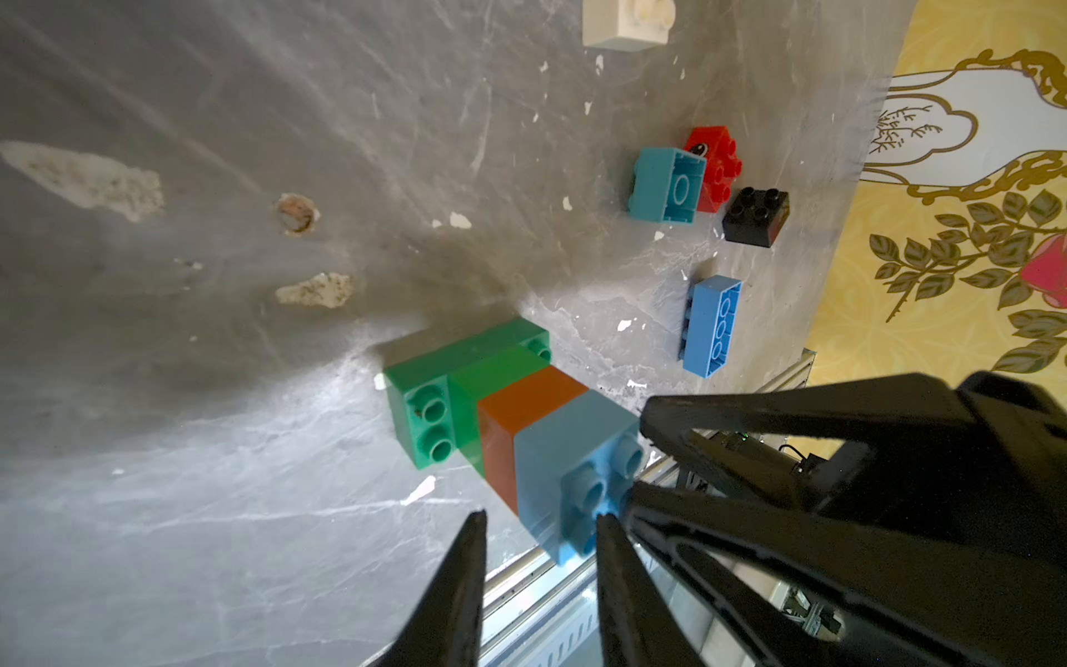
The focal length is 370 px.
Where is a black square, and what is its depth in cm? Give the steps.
Pixel: (755, 217)
Edge pixels: (751, 245), (760, 189)
Span in the image = √((760 - 751)² + (245 - 189)²) = 57 px
Physical span ≈ 3.8 cm
Distance = focal length · physical span / span in the image = 370 · 3.8 / 57 = 24.7 cm
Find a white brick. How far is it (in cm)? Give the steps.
Pixel: (627, 23)
Edge pixels: (582, 26), (672, 26)
Span in the image = 672 - 582 = 90 px
Physical span ≈ 3.5 cm
Distance = focal length · physical span / span in the image = 370 · 3.5 / 90 = 14.4 cm
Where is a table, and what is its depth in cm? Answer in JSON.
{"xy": [173, 519], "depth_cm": 10.5}
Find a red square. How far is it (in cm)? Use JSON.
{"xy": [718, 164], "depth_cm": 20.5}
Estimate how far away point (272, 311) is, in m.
0.11
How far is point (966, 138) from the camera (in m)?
0.46
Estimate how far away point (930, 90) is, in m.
0.48
